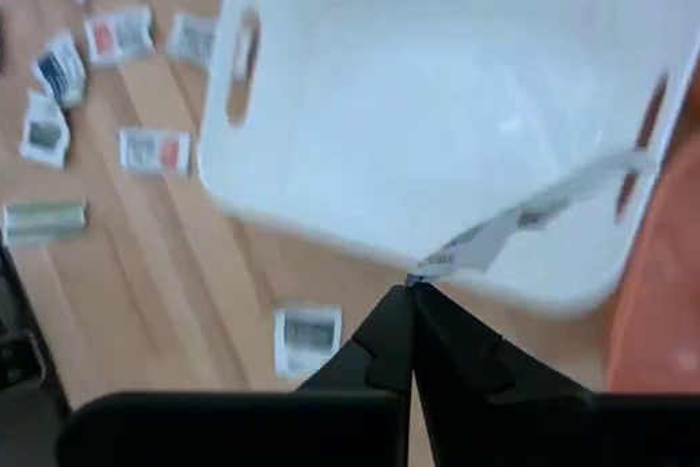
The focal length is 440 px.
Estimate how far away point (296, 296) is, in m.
0.295
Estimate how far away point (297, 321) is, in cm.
29.5
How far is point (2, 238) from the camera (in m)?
0.382
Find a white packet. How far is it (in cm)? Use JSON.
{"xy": [117, 31], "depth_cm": 32.8}
